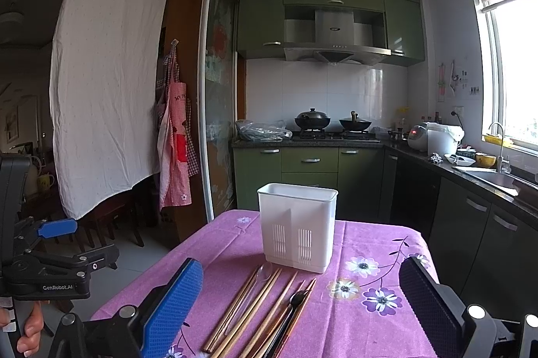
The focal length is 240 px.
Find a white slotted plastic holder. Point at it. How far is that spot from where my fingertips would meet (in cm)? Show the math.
Where the fingertips would meet: at (299, 261), depth ≈ 12.9 cm
White slotted plastic holder: at (296, 214), depth ≈ 42.8 cm
Forward = object depth − fingertip depth = 42.8 − 12.9 = 29.9 cm
Right of the fingertips ≈ -0.4 cm
Down from the fingertips ≈ -0.2 cm
Total distance = √(forward² + right² + down²) = √(29.9² + (-0.4)² + (-0.2)²) = 29.9 cm
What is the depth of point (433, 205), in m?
1.155
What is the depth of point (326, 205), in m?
0.401
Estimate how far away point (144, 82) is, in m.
1.094
